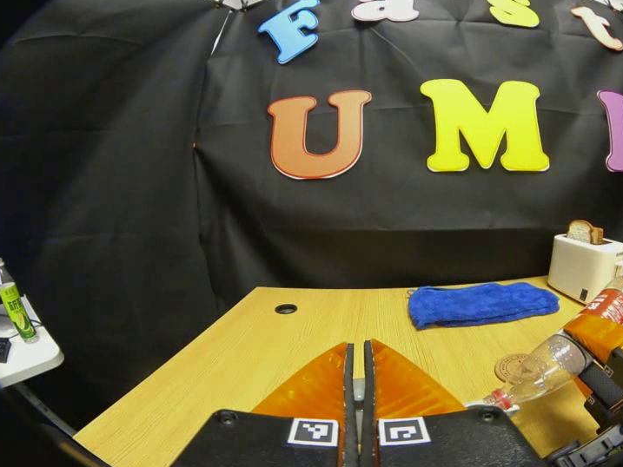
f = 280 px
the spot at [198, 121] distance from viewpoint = 81.5 cm
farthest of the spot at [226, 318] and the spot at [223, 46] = the spot at [223, 46]
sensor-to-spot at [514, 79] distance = 49.1 cm
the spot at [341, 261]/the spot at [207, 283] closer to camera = the spot at [341, 261]
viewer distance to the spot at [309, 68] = 71.9 cm
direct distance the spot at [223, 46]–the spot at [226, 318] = 103.7 cm
